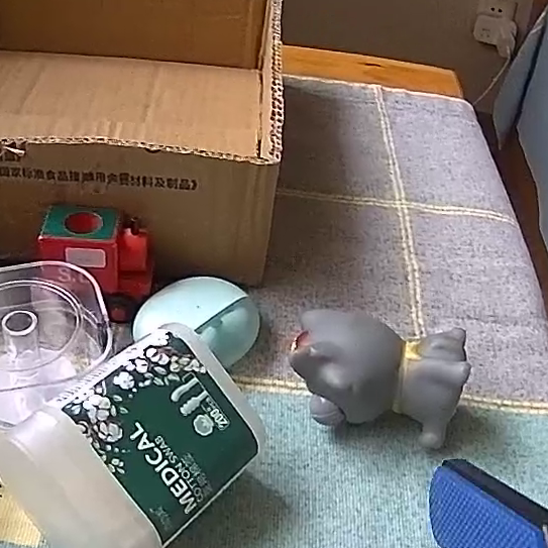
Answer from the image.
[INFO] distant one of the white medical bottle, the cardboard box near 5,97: The cardboard box
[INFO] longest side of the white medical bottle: 89 mm
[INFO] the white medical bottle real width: 61 mm
